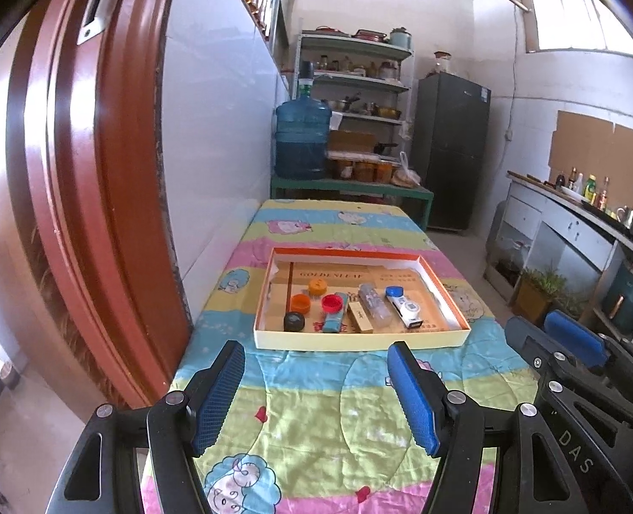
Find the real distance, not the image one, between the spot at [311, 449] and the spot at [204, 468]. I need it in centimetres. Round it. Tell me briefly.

The distance is about 11 cm.

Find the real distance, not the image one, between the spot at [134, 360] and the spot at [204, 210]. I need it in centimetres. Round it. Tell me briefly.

The distance is about 24 cm.

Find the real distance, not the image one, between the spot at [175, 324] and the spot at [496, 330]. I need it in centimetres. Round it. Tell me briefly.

The distance is about 50 cm.

